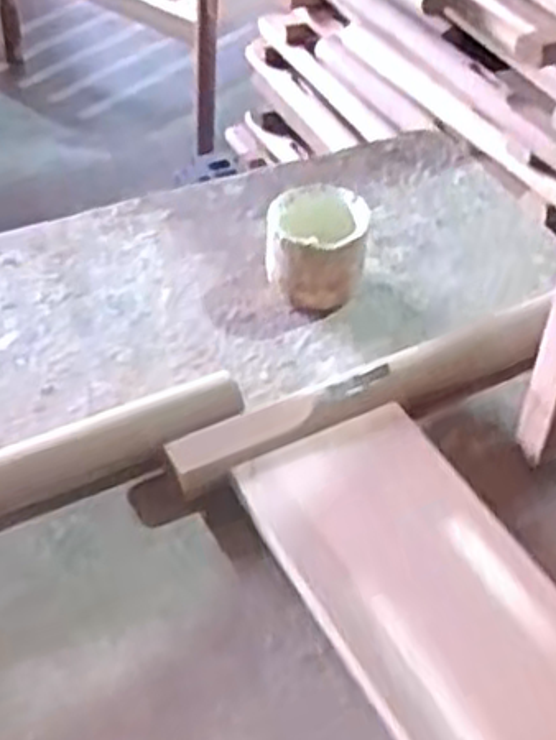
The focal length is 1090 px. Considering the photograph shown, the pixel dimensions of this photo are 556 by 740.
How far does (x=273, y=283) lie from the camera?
960mm

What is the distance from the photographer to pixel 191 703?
71.2cm

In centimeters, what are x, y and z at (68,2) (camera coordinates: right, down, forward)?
(-50.9, -89.1, 256.0)

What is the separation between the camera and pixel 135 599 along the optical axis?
0.760m

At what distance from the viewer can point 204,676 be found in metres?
0.724

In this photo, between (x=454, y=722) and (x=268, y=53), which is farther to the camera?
(x=268, y=53)

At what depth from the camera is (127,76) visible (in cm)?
253.5

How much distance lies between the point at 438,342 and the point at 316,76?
0.918 meters

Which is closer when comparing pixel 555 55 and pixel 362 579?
pixel 362 579

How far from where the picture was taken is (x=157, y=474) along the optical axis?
0.813 meters

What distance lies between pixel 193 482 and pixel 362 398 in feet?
0.479

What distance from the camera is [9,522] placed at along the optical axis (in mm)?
785

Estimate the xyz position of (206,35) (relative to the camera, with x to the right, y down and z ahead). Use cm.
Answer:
(-14.6, -68.3, 216.9)

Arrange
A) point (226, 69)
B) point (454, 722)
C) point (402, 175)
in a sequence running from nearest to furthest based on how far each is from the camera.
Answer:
point (454, 722), point (402, 175), point (226, 69)

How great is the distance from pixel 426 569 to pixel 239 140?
1.375m

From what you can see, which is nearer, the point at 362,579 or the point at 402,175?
the point at 362,579

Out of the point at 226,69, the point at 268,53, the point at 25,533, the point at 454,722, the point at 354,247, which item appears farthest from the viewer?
the point at 226,69

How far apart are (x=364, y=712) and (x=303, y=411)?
0.222 metres

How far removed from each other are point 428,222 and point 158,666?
1.736ft

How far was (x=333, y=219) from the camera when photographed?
946mm

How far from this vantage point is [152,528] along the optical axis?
2.607 ft

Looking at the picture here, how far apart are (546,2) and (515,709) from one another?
33.97 inches

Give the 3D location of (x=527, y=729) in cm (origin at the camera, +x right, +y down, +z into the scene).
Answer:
(14.8, 21.2, 67.7)
